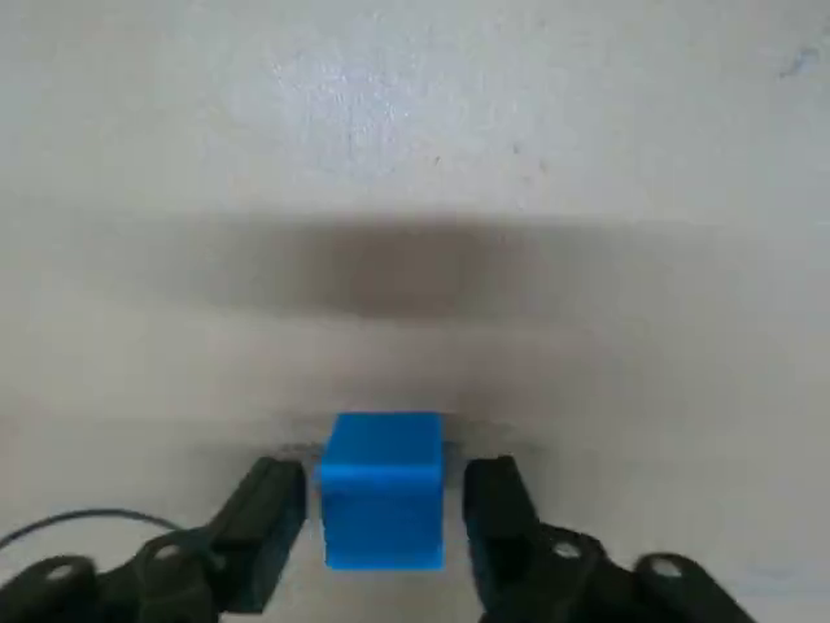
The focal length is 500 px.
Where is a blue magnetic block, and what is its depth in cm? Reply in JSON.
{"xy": [383, 491], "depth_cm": 14.0}
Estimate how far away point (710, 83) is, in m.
0.142
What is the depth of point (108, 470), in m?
0.176
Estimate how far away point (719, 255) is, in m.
0.154
